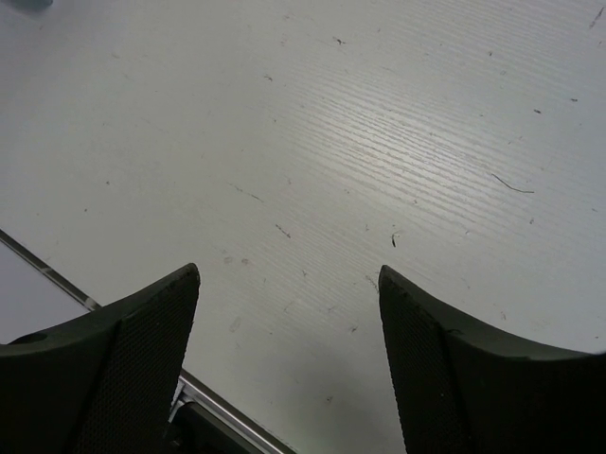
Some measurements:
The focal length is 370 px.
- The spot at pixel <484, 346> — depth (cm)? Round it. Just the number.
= 7
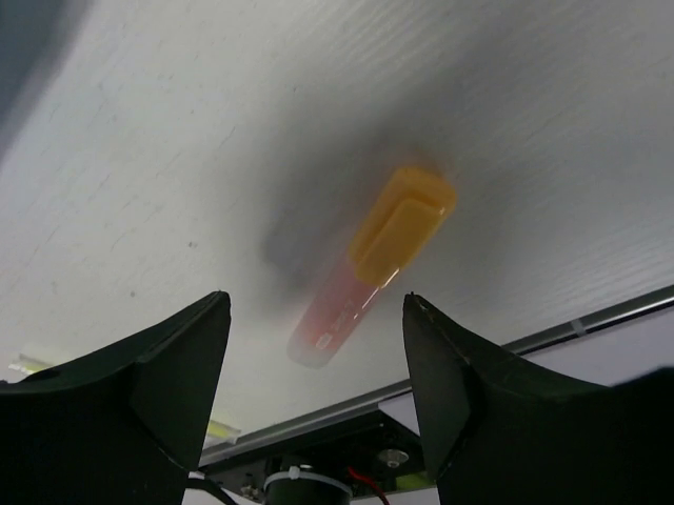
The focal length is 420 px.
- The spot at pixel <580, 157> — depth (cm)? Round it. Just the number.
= 13
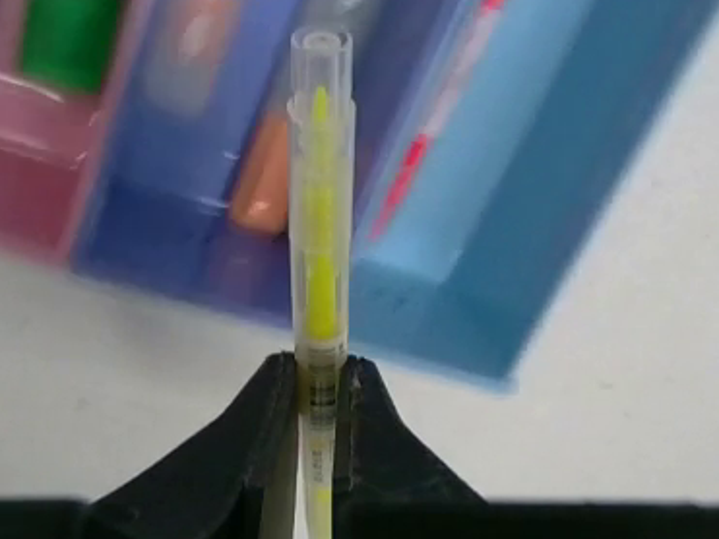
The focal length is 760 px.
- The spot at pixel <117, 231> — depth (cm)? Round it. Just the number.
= 23
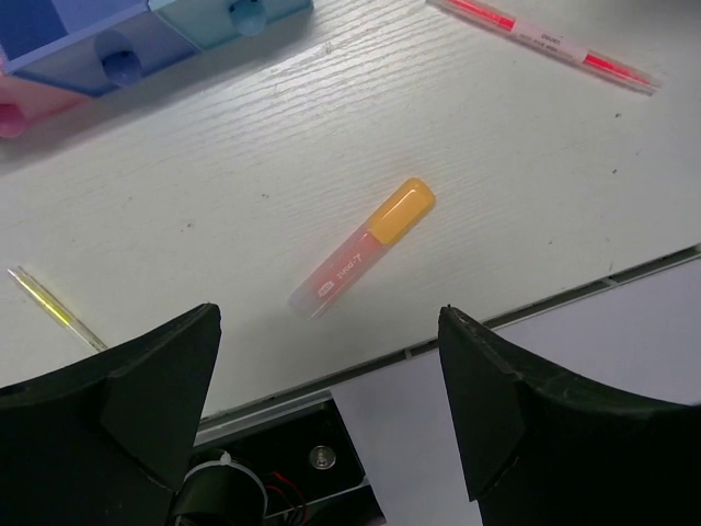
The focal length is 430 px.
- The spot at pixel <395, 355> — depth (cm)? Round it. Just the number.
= 31
